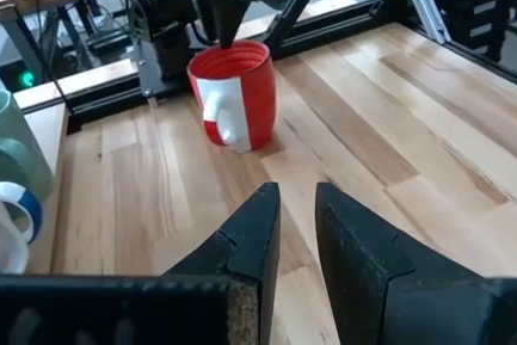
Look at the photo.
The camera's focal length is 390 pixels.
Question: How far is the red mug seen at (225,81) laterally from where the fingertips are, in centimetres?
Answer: Left by 5.1 cm.

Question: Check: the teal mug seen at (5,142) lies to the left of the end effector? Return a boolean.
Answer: True

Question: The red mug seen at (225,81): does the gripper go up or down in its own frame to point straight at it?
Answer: Down.

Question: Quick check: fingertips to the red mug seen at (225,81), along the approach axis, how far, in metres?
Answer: 0.272 m.

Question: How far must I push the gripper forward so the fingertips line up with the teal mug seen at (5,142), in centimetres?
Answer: 18.9 cm.

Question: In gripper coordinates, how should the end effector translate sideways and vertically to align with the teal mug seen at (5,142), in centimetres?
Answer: Left by 22.0 cm, then down by 5.6 cm.

